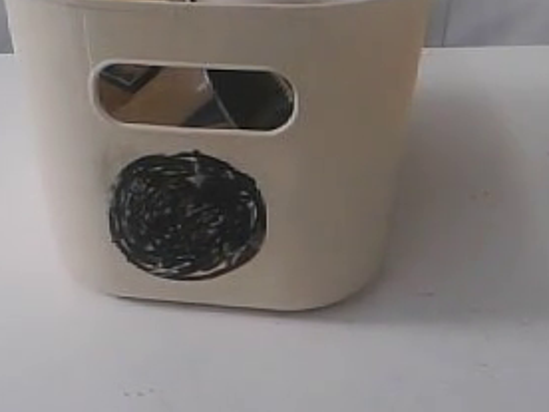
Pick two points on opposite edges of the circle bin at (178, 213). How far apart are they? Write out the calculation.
Physical size ≈ 15.3 cm
Edges: (28, 90), (412, 90)
Size in the image = 412 - 28 = 384 px
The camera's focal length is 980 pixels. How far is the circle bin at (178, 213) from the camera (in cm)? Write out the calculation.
Depth = focal length × physical size / size in the image = 980 × 15.3 / 384 = 39.0 cm
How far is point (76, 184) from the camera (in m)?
0.41
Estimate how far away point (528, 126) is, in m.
0.60
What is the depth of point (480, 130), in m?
0.59
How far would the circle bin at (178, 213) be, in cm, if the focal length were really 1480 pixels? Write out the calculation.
Depth = focal length × physical size / size in the image = 1480 × 15.3 / 384 = 59.0 cm
